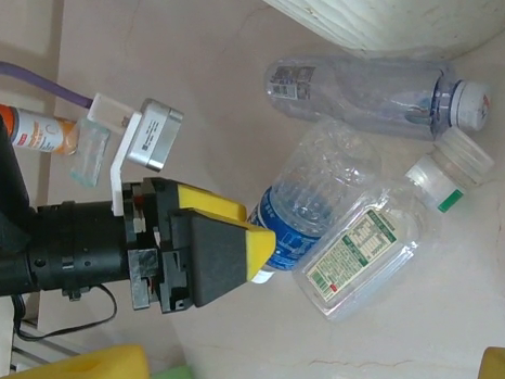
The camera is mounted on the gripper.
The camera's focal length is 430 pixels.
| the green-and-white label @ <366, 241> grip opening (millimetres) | 26 |
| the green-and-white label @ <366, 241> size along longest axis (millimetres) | 71 |
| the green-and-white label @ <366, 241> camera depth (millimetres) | 297 |
